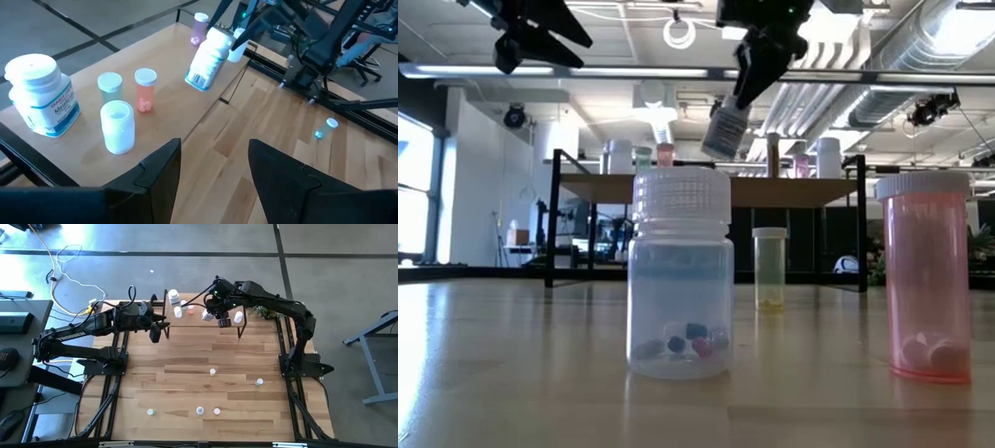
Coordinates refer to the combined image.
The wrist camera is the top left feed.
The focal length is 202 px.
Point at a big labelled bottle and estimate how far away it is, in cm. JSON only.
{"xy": [40, 93], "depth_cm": 18.9}
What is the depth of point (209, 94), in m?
0.34
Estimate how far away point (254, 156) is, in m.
0.10
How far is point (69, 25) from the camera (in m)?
2.00
